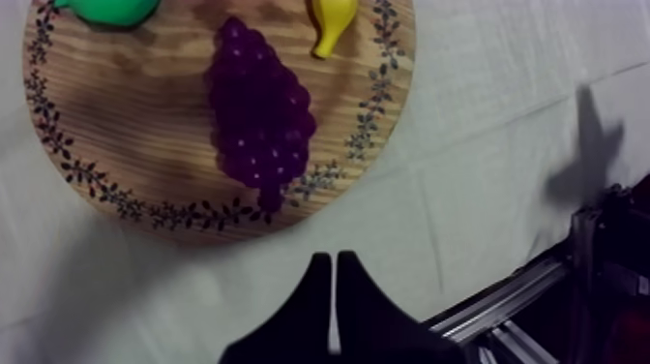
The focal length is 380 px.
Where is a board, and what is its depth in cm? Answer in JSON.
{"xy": [127, 117], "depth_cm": 25.8}
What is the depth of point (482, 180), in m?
0.337
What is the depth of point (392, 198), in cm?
31.9
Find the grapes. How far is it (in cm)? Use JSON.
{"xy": [259, 121], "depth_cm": 23.0}
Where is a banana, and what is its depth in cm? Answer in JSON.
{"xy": [332, 23], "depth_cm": 25.9}
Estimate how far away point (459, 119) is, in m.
0.319
